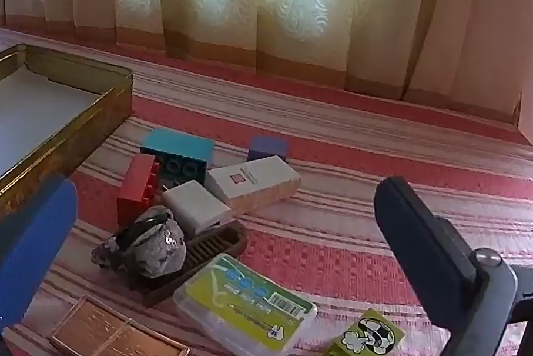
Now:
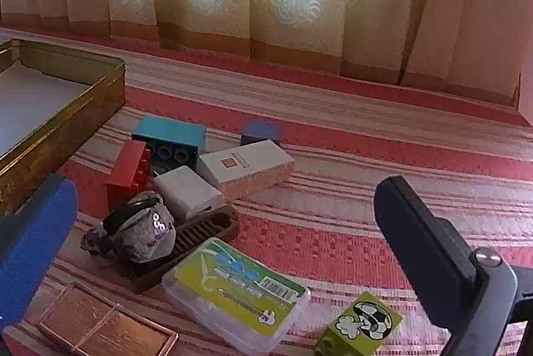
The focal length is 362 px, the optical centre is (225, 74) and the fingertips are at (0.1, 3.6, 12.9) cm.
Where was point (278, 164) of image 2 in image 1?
[286, 180]
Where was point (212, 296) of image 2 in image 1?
[222, 311]
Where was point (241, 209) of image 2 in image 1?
[248, 224]
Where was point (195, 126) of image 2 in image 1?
[203, 140]
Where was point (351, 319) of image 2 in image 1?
[356, 334]
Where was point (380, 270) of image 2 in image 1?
[383, 287]
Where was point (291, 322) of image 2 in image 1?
[298, 337]
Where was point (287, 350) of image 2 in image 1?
out of view
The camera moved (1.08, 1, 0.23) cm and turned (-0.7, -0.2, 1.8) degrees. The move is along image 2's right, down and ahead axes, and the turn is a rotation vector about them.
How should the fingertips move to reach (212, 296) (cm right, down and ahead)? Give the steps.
Match in image 1: (222, 311)
Lens distortion: too large to triangulate
Estimated depth ≈ 17.6 cm
Right of the camera ≈ -0.7 cm
Down from the camera ≈ 12.5 cm
From the fingertips = (right, down, depth) − fingertips = (-0.7, 12.5, 17.6) − (0.1, 3.6, 12.9) = (-0.8, 8.9, 4.7) cm
Is that point where the fingertips would close? no
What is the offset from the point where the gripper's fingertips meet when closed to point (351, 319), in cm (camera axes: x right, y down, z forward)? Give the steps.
Match in image 1: (356, 334)
Lens distortion: too large to triangulate
Estimated depth ≈ 15.7 cm
Right of the camera ≈ 7.0 cm
Down from the camera ≈ 13.5 cm
From the fingertips = (right, down, depth) − fingertips = (7.0, 13.5, 15.7) − (0.1, 3.6, 12.9) = (6.9, 9.9, 2.8) cm
Is that point where the fingertips would close? no
